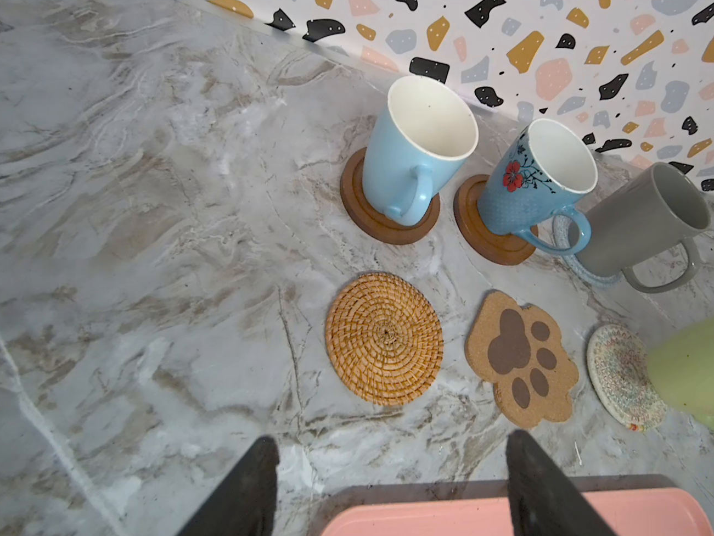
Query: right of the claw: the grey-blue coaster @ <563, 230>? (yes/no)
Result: yes
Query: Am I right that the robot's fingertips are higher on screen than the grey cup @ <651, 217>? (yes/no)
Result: No.
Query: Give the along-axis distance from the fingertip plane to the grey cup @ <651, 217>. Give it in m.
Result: I'd say 0.28 m.
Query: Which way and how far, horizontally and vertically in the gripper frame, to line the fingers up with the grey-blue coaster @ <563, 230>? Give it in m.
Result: Move the gripper 0.22 m right and 0.11 m down.
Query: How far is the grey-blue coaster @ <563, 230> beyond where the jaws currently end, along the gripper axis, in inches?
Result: About 14 in, forward only.
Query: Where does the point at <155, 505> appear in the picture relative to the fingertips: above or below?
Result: The point at <155, 505> appears below the fingertips in the picture.
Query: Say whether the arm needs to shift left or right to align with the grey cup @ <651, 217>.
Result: Pretty sure it's right.
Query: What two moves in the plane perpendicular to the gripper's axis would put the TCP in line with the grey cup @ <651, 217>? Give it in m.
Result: The sideways and vertical offset from the gripper's axis to the grey cup @ <651, 217> is 0.26 m right and 0.06 m down.
